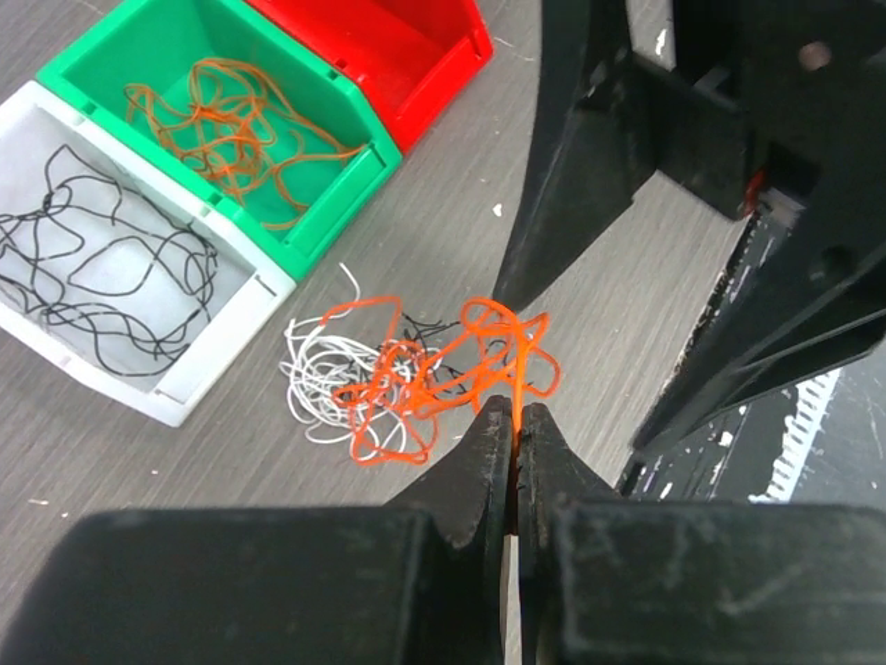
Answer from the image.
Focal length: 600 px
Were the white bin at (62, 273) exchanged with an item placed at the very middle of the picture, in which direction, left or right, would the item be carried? left
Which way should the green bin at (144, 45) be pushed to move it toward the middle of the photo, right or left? right
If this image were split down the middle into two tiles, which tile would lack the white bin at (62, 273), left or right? right
